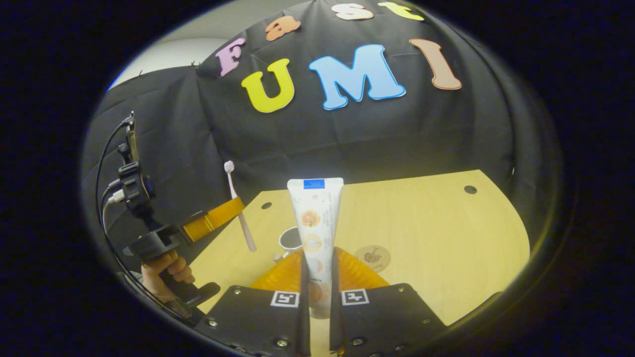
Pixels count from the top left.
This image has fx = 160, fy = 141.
point (349,161) observed depth - 73.5 centimetres.
point (222,182) camera distance - 105.0 centimetres.
point (310,187) range from camera - 9.9 centimetres.
camera range to point (237,135) - 90.4 centimetres.
estimated 3D distance, point (289,289) to point (237,135) - 106.0 centimetres.
measured depth of point (326,209) - 10.1 centimetres.
point (289,289) camera depth - 7.5 centimetres.
camera-to-point (385,114) distance - 55.6 centimetres.
